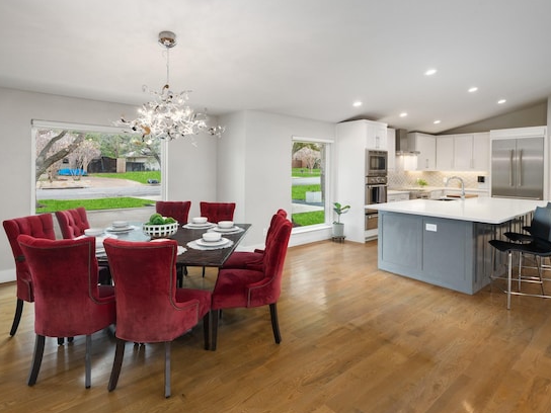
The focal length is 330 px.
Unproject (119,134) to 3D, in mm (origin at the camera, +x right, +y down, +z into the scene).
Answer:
(-2362, -1091, 4821)

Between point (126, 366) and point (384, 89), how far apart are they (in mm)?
5016

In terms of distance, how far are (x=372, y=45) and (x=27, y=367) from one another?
430cm

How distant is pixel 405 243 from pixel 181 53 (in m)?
3.48

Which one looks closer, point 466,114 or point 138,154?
point 138,154

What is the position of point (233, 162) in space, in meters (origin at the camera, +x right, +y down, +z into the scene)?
(-0.73, -0.76, 5.60)

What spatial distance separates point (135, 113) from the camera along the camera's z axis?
190 inches

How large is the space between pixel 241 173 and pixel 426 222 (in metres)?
2.90

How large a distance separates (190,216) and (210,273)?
4.62 ft

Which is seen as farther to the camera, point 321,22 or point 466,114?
point 466,114

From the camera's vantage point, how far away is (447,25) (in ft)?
11.1

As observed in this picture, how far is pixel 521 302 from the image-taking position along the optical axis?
356 centimetres

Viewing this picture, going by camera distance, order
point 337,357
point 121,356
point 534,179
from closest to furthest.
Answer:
1. point 121,356
2. point 337,357
3. point 534,179

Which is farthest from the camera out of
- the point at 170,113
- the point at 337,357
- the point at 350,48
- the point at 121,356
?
the point at 350,48

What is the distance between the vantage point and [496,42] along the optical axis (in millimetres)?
3978

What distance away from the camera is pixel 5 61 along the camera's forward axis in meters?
3.14

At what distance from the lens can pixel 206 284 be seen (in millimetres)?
4025

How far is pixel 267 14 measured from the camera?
2.77m

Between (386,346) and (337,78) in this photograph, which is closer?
(386,346)

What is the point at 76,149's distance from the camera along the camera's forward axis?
178 inches

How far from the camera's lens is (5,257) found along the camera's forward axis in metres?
3.98

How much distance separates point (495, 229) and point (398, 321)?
79.5 inches

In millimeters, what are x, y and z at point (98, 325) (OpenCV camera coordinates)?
(-1149, 771, 2078)
